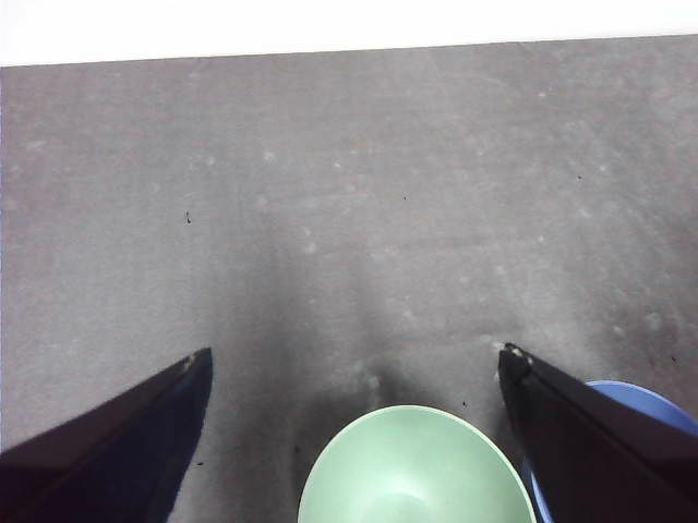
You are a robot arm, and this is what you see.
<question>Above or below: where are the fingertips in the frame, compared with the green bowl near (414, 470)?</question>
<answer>above</answer>
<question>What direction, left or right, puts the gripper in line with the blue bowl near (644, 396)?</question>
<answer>right</answer>
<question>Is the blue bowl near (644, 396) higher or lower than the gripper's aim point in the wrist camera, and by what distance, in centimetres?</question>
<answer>16.3 down</answer>
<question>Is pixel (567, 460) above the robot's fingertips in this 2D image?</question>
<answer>no</answer>
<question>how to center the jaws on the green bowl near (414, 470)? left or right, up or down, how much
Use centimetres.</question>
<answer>4.3 right, then 20.6 down</answer>
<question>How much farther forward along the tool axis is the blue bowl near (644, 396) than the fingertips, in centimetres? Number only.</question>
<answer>21.4</answer>
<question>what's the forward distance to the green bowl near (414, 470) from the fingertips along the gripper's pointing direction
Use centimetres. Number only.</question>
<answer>18.1</answer>
